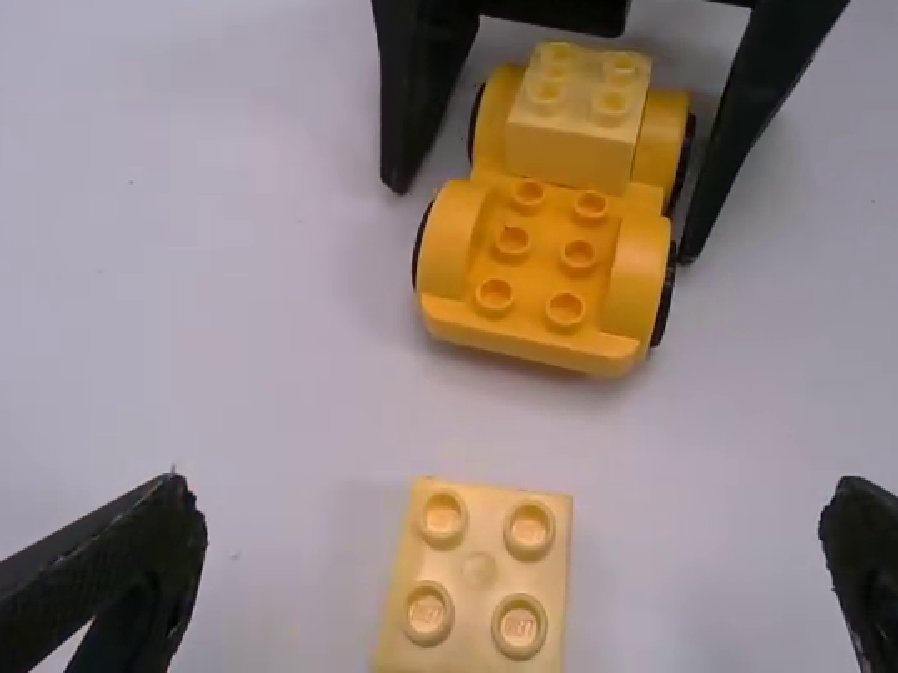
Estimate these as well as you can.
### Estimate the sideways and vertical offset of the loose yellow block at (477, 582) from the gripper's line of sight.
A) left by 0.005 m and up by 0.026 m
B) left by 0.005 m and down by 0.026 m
B)

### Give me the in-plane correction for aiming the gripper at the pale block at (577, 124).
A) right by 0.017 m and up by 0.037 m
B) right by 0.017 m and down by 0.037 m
A)

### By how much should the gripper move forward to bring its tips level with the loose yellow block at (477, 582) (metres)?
0.010 m

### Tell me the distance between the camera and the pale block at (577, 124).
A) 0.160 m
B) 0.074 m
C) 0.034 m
A)

